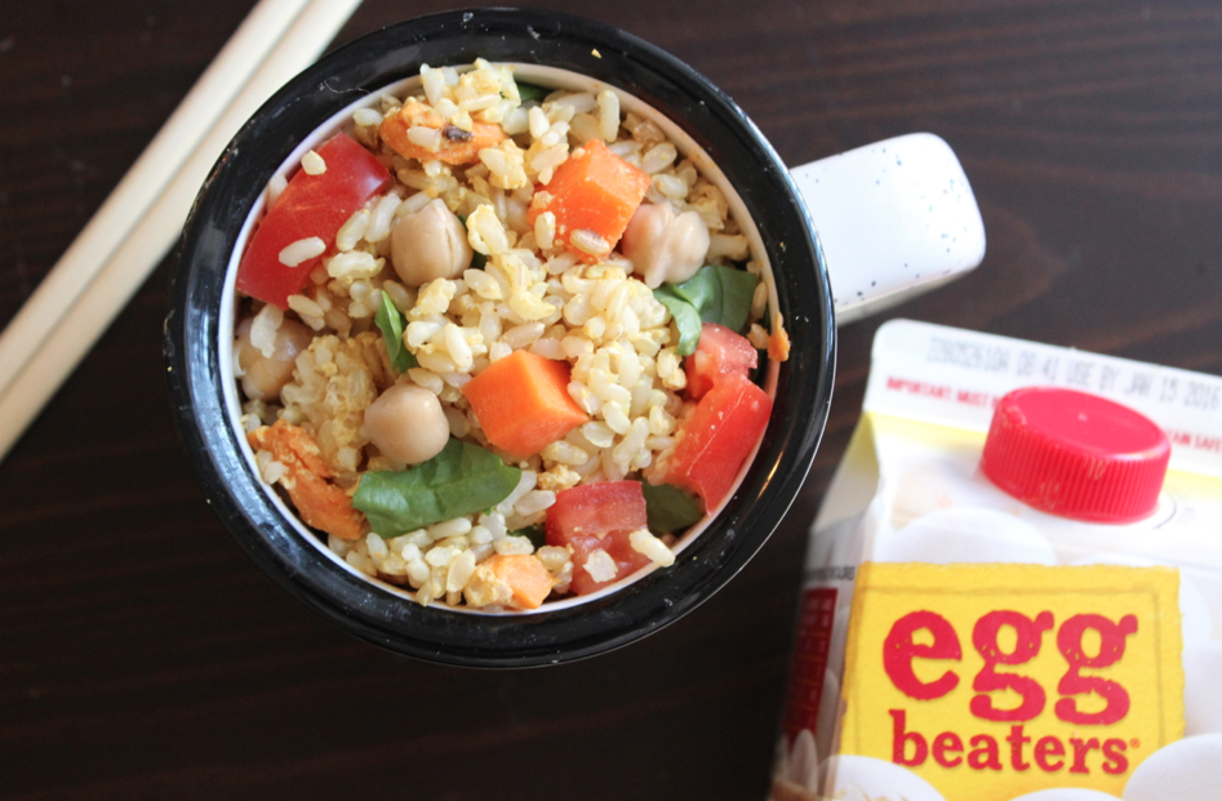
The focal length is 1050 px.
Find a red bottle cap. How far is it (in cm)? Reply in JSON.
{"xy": [1076, 454], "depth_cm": 17.7}
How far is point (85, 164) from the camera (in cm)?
22.2
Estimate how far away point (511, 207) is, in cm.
17.4
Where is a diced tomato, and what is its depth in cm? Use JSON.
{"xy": [309, 218], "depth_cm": 16.9}
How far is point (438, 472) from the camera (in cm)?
17.2
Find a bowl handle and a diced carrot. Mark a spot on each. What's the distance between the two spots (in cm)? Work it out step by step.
Bowl handle: pixel (891, 221), depth ≈ 18.5 cm
Diced carrot: pixel (524, 403), depth ≈ 16.5 cm
Difference across the image ≈ 7.0 cm
Depth difference = 18.5 - 16.5 = 2.0 cm
Distance = sqrt(difference across the image^2 + depth difference^2) = sqrt(7.0^2 + 2.0^2) = 7.3 cm
